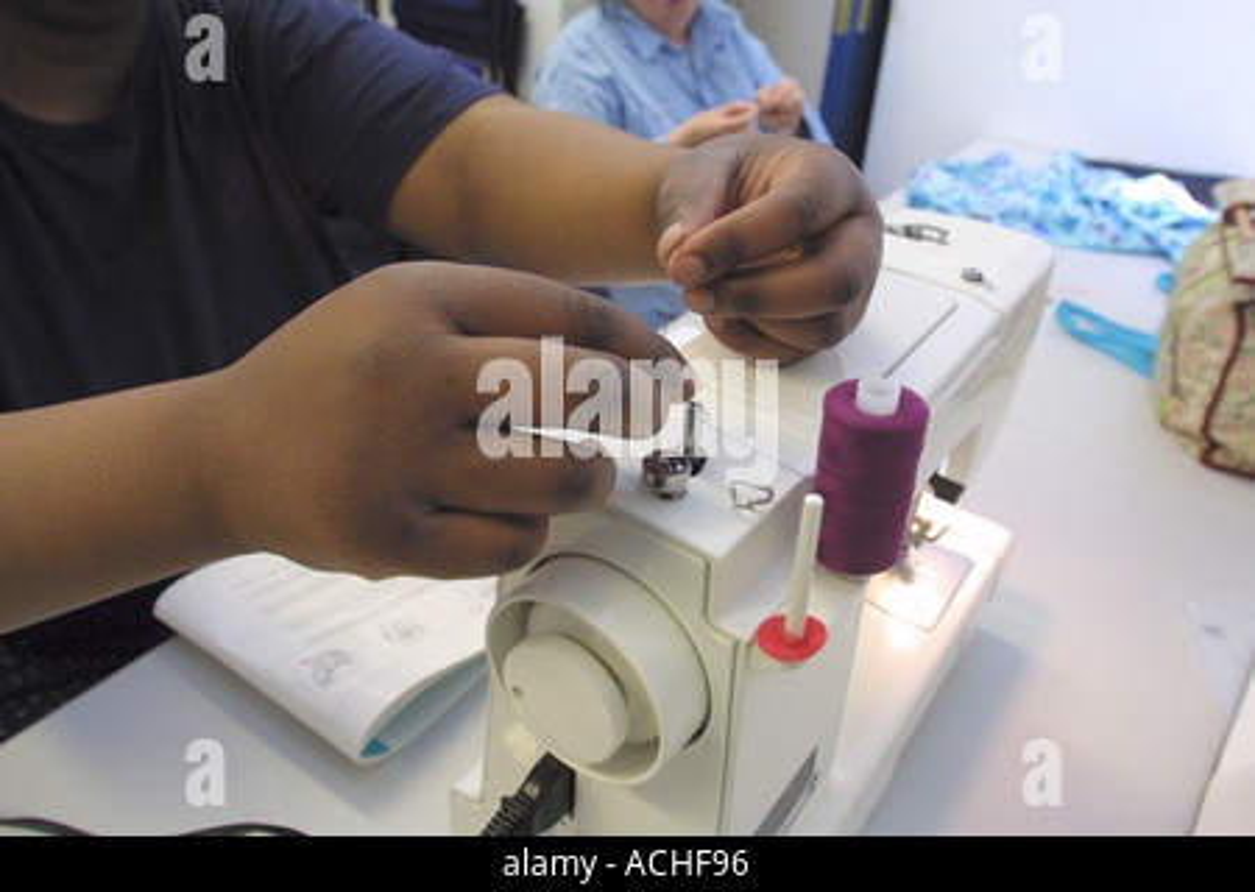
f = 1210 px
Please tell me the depth of the purple thread spool as seen from the camera. A rough figure will do.
Answer: Approx. 44 cm.
Please tell me the depth of the spot at pixel 1172,505 as seen from the camera. A rough figure will do.
Answer: Approx. 86 cm.
Please tell me the depth of the folded blue cloth at 1066,202 as seen from the camera. A rough figure will do.
Answer: Approx. 133 cm.
Please tell me the depth of the spot at pixel 581,93 as seen from the camera. A rough figure will do.
Answer: Approx. 134 cm.
Please tell me the depth of the spot at pixel 1147,480 as seen from the camera. A rough figure will do.
Answer: Approx. 89 cm.
Please tell me the depth of the spot at pixel 757,606 as seen from the camera. A rough figure will do.
Answer: Approx. 45 cm.
